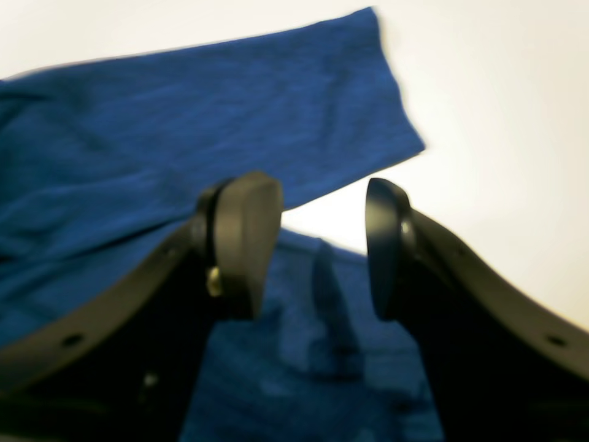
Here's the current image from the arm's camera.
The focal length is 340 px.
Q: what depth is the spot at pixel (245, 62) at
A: 20.4 centimeters
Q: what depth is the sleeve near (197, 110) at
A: 20.3 centimeters
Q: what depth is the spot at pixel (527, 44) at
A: 20.6 centimeters
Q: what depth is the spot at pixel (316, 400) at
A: 18.7 centimeters
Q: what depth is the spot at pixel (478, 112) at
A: 20.5 centimeters
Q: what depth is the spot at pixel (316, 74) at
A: 20.4 centimeters
